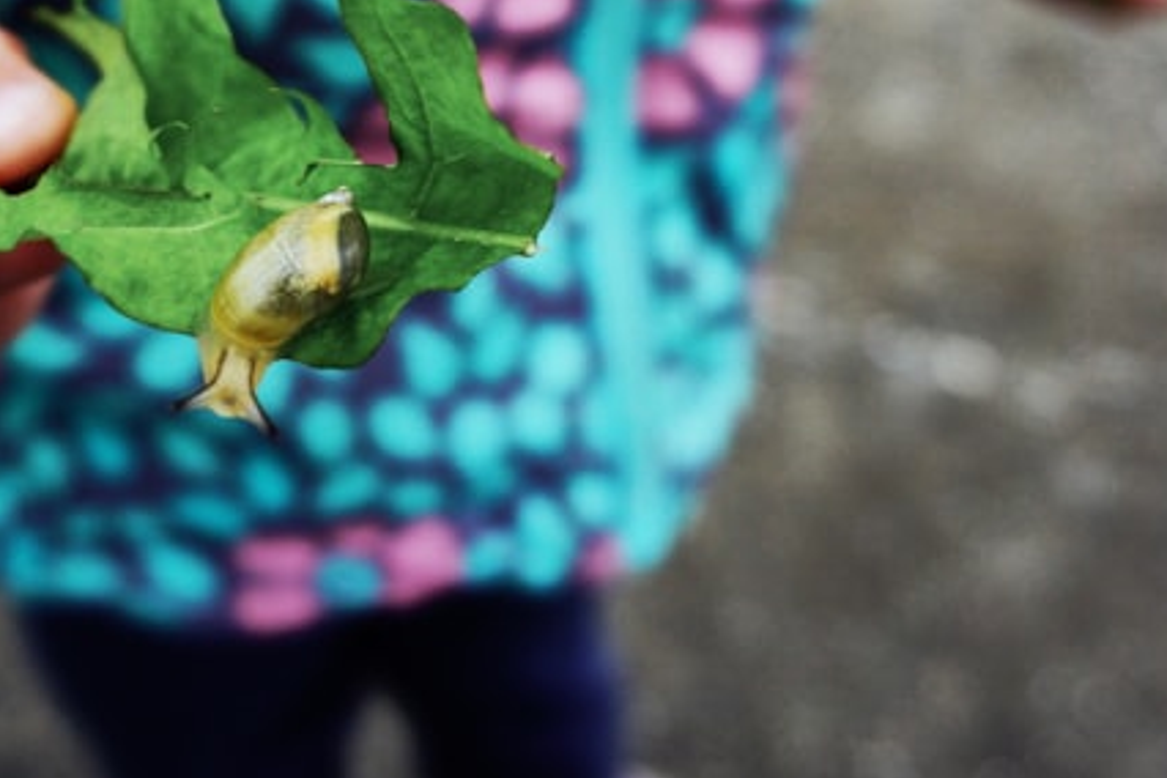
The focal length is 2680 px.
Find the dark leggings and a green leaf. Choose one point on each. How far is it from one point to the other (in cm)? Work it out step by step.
Dark leggings: at (294, 724), depth: about 61.6 cm
Green leaf: at (258, 135), depth: about 30.8 cm
Offset in the image plane: about 13.3 cm
Depth offset = 61.6 - 30.8 = 30.8 cm
Distance = sqrt(offset in the image plane^2 + depth offset^2) = sqrt(13.3^2 + 30.8^2) = 33.5 cm
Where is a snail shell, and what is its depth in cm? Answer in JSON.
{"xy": [275, 299], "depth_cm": 28.1}
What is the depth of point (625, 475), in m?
0.55
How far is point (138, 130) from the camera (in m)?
0.31
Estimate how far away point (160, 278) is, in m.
0.29
